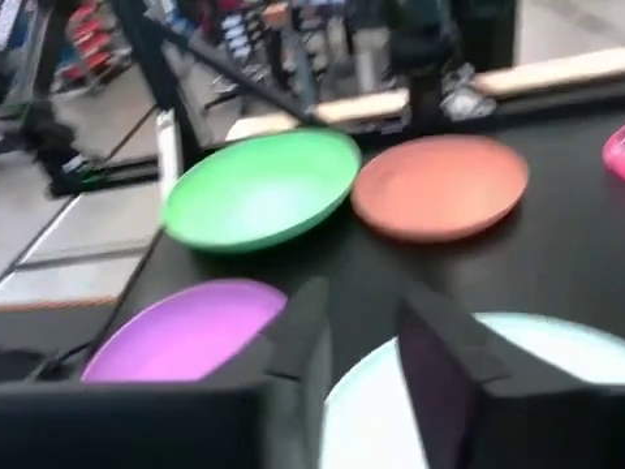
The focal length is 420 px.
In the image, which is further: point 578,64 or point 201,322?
point 578,64

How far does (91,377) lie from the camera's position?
13.92 inches

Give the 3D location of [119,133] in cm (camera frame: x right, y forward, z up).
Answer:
(-151.7, 332.2, 79.3)

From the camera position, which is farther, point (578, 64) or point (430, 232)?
point (578, 64)

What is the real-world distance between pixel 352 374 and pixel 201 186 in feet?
1.199

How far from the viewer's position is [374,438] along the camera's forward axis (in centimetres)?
26.5

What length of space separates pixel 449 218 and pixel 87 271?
2.093m

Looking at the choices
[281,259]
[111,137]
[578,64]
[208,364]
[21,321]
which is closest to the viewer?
[208,364]

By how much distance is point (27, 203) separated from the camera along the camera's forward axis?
2946 millimetres

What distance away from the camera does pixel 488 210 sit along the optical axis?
0.429m

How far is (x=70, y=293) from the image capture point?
198.4 cm

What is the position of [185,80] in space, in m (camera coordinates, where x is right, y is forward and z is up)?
(-0.185, 0.616, 0.225)

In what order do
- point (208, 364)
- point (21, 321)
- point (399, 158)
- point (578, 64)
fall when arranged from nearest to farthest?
point (208, 364)
point (399, 158)
point (578, 64)
point (21, 321)

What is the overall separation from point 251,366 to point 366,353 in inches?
11.30

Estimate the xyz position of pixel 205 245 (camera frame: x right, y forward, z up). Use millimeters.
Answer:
(-116, 459, -12)

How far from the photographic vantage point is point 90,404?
1.37 inches

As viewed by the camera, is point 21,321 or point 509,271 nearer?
point 509,271

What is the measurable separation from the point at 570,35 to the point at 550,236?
3275mm

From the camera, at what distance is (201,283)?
457mm

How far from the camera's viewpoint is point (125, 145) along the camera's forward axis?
3.155 metres

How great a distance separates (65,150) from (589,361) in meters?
0.736

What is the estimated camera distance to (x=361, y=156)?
591 millimetres

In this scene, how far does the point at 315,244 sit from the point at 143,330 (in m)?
0.191
